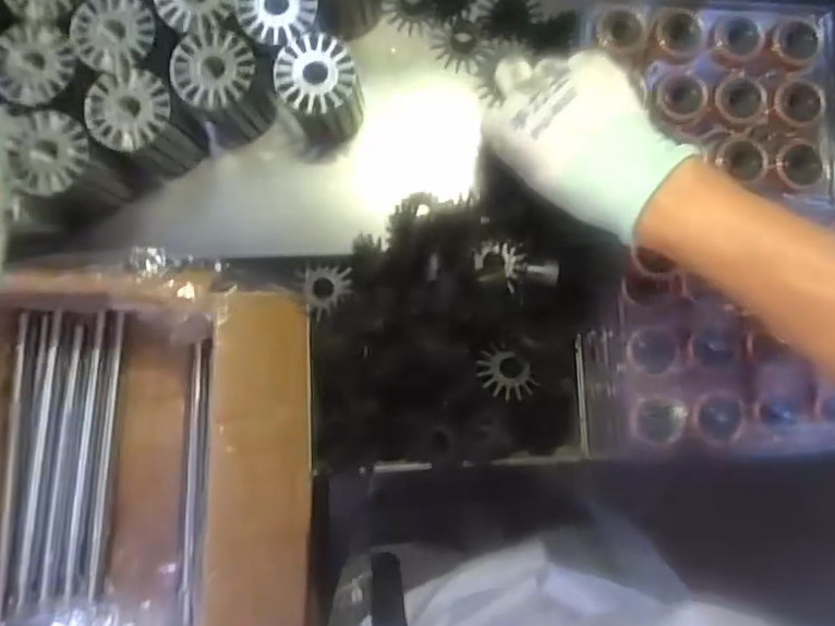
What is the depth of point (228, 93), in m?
0.451
